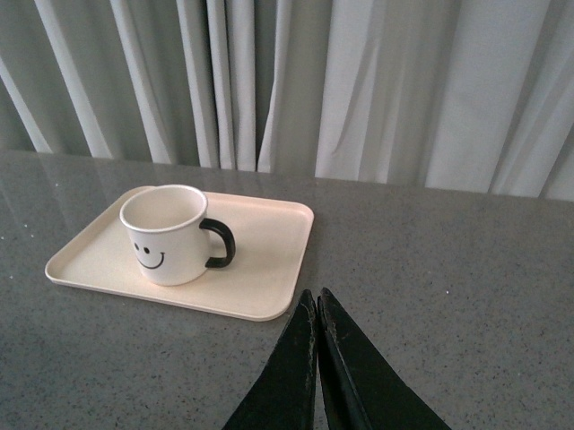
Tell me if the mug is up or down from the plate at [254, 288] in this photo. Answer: up
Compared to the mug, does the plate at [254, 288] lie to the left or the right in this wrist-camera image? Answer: right
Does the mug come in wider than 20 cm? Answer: no
